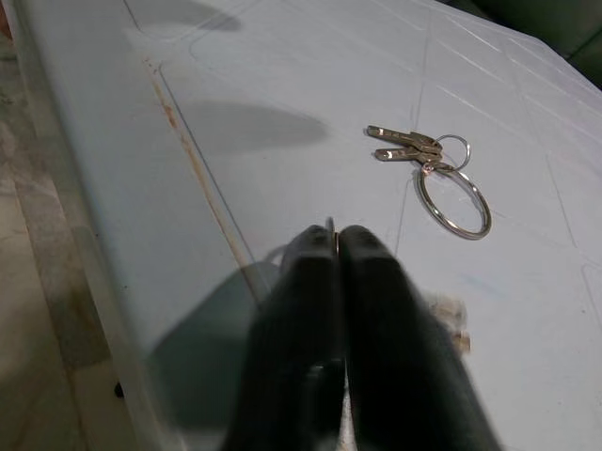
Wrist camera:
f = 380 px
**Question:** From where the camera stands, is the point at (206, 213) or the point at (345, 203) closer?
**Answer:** It's the point at (206, 213).

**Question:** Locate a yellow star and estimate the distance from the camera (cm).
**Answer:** I don't see a yellow star.

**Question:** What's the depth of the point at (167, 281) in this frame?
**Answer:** Looks like 10.5 cm.

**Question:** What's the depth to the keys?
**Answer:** Maybe 19.6 cm.

